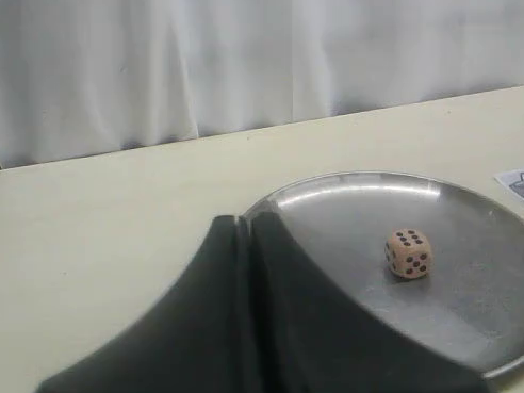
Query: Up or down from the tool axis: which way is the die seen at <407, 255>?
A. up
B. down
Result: B.
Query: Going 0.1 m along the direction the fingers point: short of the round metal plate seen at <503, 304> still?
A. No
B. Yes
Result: B.
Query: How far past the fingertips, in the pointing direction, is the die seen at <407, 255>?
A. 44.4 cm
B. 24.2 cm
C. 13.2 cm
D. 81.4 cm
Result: B.
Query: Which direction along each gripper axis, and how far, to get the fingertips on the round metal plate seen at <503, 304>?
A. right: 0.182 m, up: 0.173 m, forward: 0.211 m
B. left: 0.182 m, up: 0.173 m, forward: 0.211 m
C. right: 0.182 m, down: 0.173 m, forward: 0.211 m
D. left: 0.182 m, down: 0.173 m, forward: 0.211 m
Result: C.
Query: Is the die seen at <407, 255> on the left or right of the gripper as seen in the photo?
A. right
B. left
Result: A.
